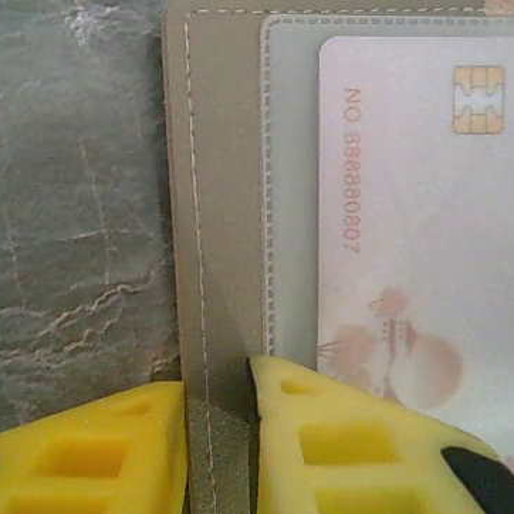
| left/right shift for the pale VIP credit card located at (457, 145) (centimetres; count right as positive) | +4.2 |
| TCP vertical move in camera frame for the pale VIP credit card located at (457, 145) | up |
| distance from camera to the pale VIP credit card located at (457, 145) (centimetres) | 9.6 |
